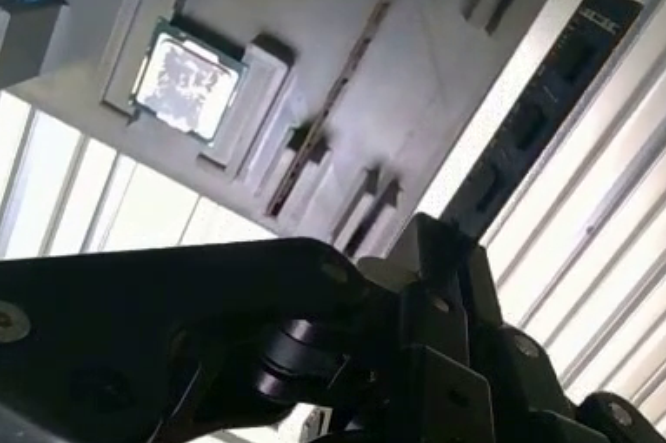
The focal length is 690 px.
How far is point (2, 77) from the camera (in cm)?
24.9
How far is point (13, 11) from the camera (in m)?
0.235
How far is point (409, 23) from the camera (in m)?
0.265
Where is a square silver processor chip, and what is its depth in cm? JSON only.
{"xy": [186, 84], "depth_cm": 26.8}
